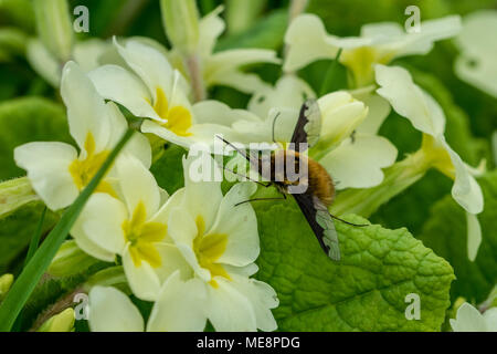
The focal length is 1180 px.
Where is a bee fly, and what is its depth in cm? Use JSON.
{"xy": [310, 181], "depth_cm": 16.4}
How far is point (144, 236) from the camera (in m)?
0.156
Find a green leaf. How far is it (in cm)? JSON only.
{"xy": [349, 278], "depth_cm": 16.4}
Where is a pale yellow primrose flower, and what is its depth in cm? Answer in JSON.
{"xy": [433, 143], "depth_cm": 18.3}
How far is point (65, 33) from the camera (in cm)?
21.0
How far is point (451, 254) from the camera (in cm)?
20.6
